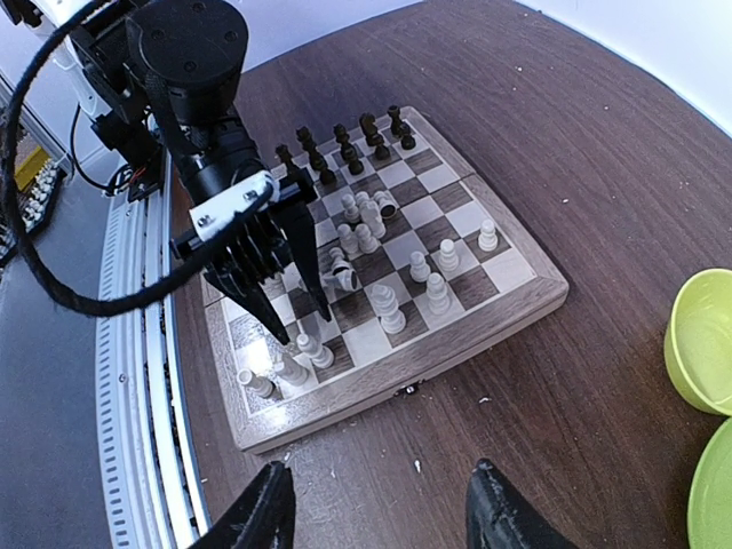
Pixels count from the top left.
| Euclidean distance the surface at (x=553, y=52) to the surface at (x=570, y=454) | 54.2 cm |
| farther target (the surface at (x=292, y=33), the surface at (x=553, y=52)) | the surface at (x=292, y=33) |
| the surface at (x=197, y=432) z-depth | 30.8 cm |
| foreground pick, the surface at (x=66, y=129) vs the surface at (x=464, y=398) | the surface at (x=464, y=398) |
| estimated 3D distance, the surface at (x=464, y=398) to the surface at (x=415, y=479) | 7.0 cm |
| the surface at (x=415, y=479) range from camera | 25.1 cm |
